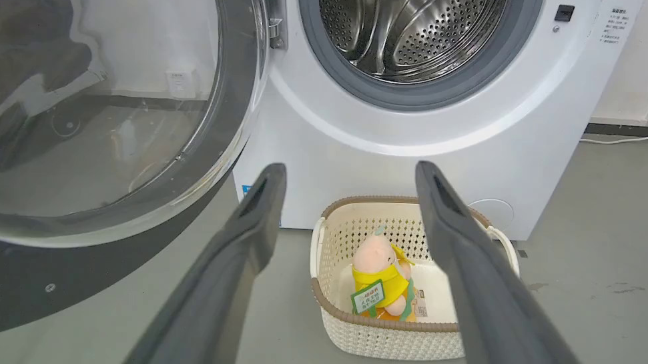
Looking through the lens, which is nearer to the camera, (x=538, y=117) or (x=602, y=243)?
(x=538, y=117)

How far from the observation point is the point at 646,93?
3.069 ft

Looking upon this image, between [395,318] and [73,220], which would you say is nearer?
[73,220]

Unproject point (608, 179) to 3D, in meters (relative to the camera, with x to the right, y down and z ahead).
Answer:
(0.831, -0.003, 0.859)

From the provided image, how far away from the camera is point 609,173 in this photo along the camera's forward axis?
2.879 ft

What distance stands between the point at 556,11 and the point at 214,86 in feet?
1.525

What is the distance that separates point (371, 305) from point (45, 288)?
364 millimetres

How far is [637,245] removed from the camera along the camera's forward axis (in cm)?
67.6

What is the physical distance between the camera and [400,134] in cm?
55.1

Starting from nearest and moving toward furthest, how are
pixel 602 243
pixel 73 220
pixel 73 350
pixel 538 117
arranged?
pixel 73 220
pixel 538 117
pixel 73 350
pixel 602 243

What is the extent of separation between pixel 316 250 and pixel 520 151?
380mm

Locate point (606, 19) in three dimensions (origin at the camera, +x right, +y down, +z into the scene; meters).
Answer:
(0.385, -0.221, 0.378)

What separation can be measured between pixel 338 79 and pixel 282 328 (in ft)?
1.399

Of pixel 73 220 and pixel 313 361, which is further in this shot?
pixel 313 361

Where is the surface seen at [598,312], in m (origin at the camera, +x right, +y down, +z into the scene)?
(0.514, 0.249, 0.569)

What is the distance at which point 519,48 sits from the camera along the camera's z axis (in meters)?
0.441

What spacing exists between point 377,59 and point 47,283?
77.2 centimetres

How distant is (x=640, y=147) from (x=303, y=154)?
3.871 feet

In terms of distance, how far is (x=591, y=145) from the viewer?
99.5 cm

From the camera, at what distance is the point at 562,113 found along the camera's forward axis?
0.472 meters

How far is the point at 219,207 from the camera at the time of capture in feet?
2.593

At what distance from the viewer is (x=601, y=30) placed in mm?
388

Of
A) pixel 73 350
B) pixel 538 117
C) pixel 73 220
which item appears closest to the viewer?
pixel 73 220
